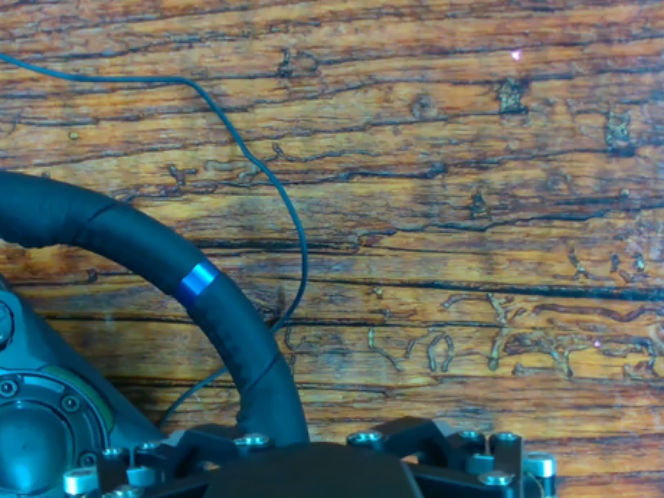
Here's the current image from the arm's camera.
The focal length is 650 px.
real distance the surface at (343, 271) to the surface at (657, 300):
214 mm.
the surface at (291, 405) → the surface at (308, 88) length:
215 mm.
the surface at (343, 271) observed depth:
441 mm.
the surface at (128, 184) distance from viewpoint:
436 mm.
